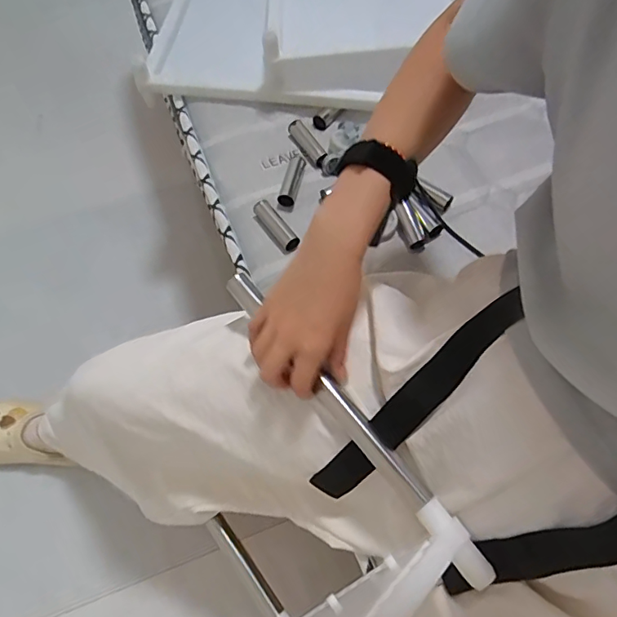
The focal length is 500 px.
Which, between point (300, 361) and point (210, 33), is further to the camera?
point (210, 33)

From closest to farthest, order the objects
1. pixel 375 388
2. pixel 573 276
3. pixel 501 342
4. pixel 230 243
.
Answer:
1. pixel 573 276
2. pixel 501 342
3. pixel 375 388
4. pixel 230 243

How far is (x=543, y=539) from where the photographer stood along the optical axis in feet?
1.10

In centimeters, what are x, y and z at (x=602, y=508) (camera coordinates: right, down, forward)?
(17.5, 11.9, 29.9)

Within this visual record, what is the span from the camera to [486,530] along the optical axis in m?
0.37

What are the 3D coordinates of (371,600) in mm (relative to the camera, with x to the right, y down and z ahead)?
(54, 248, 426)

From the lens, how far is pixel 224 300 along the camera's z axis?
1093 mm

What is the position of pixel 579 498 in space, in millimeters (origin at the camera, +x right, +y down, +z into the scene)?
(167, 117, 310)

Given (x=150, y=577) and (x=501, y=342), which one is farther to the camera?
(x=150, y=577)

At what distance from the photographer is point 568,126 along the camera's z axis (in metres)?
0.28

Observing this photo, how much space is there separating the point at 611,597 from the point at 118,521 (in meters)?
0.72

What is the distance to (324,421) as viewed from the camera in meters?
0.44

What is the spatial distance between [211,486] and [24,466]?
1.733 feet

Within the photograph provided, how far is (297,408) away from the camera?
1.453 ft

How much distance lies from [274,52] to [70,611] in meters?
0.90

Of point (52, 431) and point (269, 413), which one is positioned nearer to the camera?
point (269, 413)

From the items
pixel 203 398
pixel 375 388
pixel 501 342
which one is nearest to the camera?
pixel 501 342

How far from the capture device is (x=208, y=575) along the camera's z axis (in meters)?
0.86

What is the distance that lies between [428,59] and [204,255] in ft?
2.65

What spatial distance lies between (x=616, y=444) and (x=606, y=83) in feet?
0.66

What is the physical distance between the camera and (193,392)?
479 mm

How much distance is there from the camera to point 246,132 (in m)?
0.73

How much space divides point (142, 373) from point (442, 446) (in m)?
0.29
